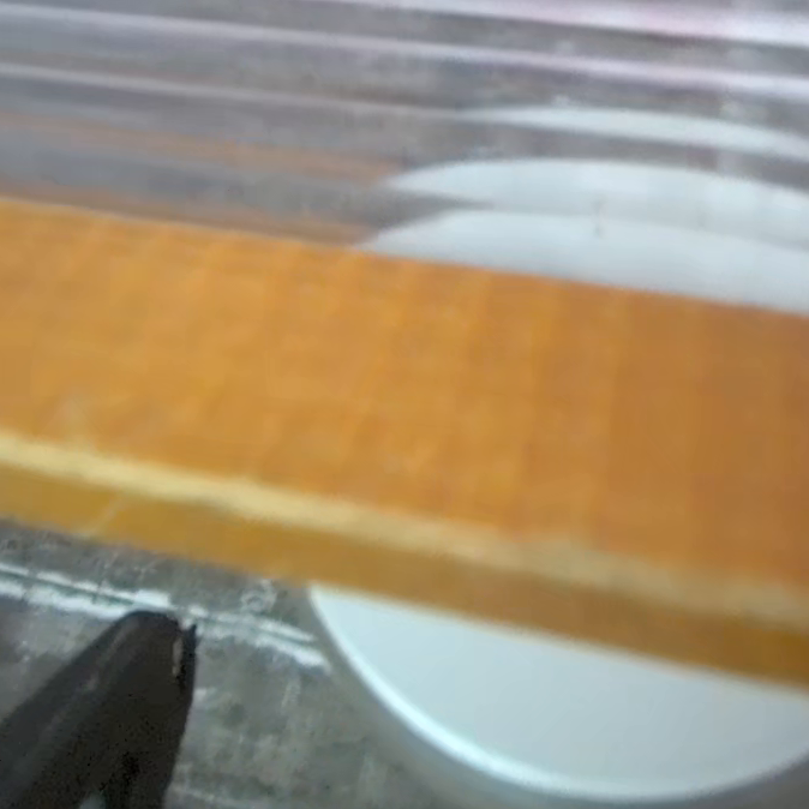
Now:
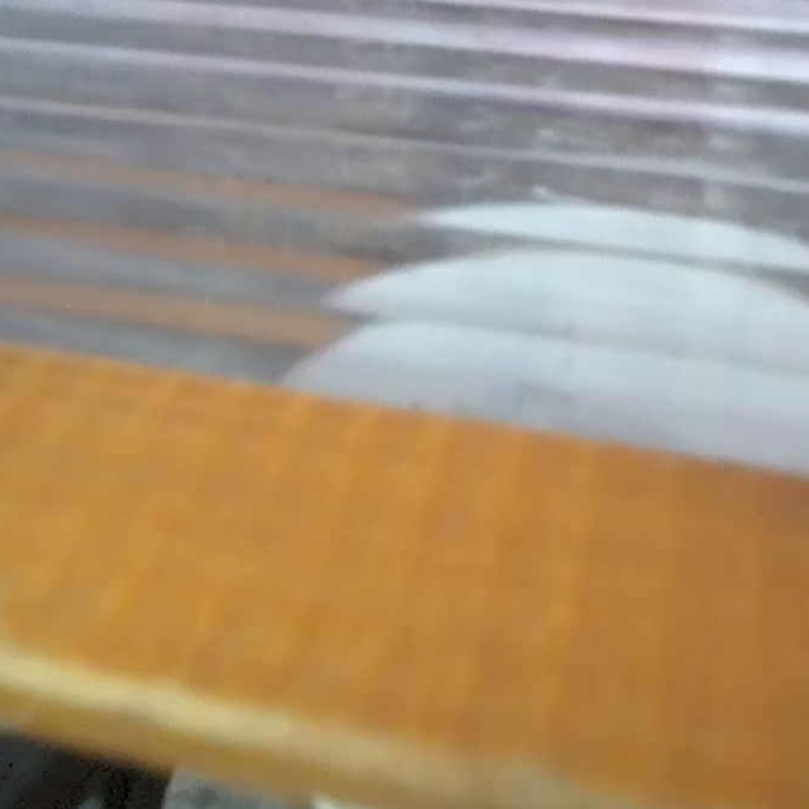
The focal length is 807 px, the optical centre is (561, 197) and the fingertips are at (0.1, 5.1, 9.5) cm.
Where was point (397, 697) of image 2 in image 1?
[449, 489]
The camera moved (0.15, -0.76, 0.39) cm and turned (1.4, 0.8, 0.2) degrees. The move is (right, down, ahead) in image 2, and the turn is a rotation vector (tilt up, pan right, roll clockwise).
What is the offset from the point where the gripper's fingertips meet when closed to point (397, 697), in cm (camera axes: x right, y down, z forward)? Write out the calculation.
In image 1: (449, 489)
Lens distortion: small
Without the rotation = (449, 489) rotated by (-1.4, -0.8, -0.2) degrees = (437, 513)
Shift in y = 513 - 697 = -184 px
Pixels from centre = 513 - 197 = 316 px
Depth = (focal length * move down - pixels from centre * move ahead) / shift = (807 * (-0.76) - 316 * 0.39) / (-184) = (-613.32 - 123.24) / (-184) = -736.56 / (-184) = 4.0 cm
Right of the camera: about -0.8 cm
Down from the camera: about 2.3 cm
Offset = (right, down, depth) - fingertips = (-0.8, 2.3, 4.0) - (0.1, 5.1, 9.5) = (-0.9, -2.8, -5.5) cm
Between the fingers? no
